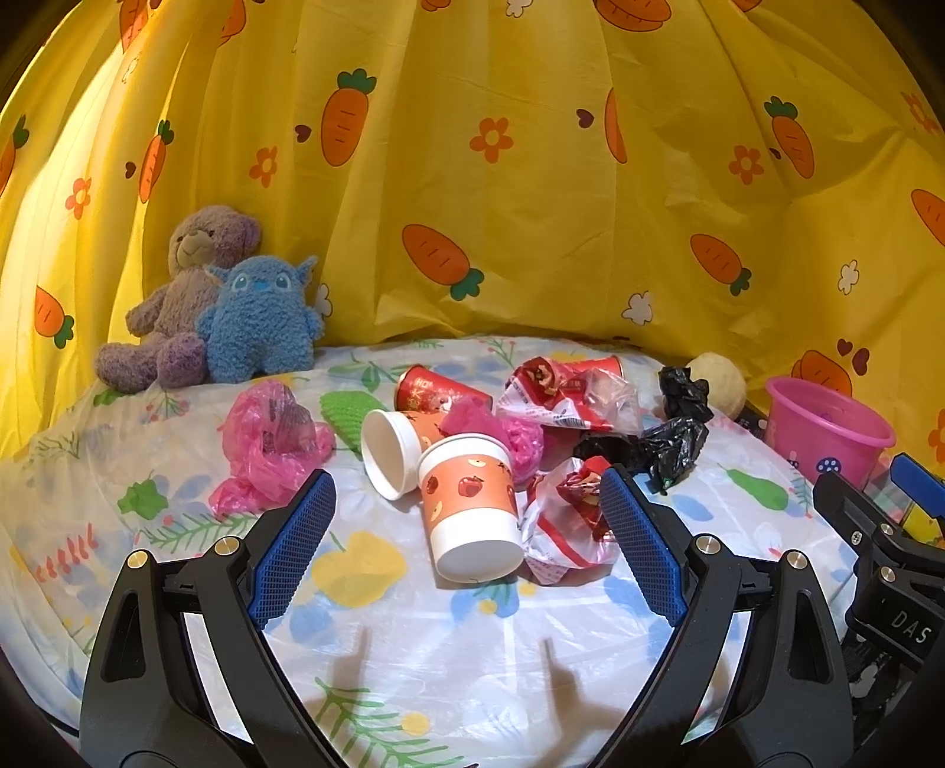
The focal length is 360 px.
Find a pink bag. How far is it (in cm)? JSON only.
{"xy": [273, 443], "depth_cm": 24.8}
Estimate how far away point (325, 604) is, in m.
0.174
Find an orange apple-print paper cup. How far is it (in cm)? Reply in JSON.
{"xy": [395, 438], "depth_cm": 26.2}
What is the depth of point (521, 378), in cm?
33.7
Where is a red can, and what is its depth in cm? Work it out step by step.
Pixel: (424, 390)
Edges: (396, 387), (481, 391)
Size in the image = sqrt((481 - 396)**2 + (391 - 387)**2) = 85 px
Physical size ~ 8.3 cm
Depth = focal length * physical size / size in the image = 360 * 8.3 / 85 = 35.2 cm
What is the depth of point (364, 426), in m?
0.291
